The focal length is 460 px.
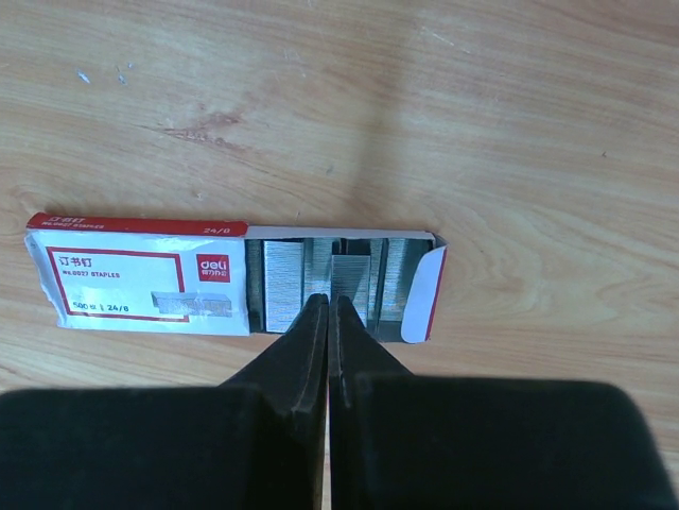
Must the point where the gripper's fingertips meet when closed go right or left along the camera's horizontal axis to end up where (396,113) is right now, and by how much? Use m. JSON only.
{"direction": "right", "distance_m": 0.026}

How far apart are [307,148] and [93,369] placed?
0.126 meters

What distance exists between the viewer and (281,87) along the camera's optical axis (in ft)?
0.411

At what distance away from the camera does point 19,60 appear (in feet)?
0.399

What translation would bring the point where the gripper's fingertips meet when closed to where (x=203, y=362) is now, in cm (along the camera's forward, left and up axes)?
(2.8, 4.4, -2.5)

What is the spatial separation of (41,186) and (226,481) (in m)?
0.144

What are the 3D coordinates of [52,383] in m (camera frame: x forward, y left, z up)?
(0.184, 0.119, -0.053)

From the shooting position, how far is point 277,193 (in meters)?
0.141

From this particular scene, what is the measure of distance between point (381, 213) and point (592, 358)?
0.335 ft

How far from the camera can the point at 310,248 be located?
5.58 inches

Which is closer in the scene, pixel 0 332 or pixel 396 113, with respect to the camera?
pixel 396 113

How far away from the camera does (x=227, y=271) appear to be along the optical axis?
0.142 metres

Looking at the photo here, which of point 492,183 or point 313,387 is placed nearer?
point 313,387

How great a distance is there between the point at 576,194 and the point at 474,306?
0.161 ft

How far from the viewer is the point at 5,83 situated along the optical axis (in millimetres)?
125

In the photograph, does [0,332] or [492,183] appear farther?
[0,332]

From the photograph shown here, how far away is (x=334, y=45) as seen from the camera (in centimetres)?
12.0

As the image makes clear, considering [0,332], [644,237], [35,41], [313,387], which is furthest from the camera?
[0,332]

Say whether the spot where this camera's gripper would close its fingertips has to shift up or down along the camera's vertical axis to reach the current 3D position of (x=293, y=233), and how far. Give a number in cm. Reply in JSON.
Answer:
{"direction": "up", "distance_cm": 2.4}

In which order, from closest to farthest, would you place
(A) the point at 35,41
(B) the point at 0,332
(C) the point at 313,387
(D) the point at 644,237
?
(C) the point at 313,387 < (A) the point at 35,41 < (D) the point at 644,237 < (B) the point at 0,332

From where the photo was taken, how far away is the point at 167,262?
0.460ft

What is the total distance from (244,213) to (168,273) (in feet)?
0.101

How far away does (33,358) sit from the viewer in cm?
17.7

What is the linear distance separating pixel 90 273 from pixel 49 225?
0.019 meters

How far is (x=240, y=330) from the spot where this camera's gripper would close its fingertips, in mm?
26

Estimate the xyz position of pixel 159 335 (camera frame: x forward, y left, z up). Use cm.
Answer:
(17.0, 6.8, -3.0)

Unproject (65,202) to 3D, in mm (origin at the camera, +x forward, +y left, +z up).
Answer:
(143, 88, 17)
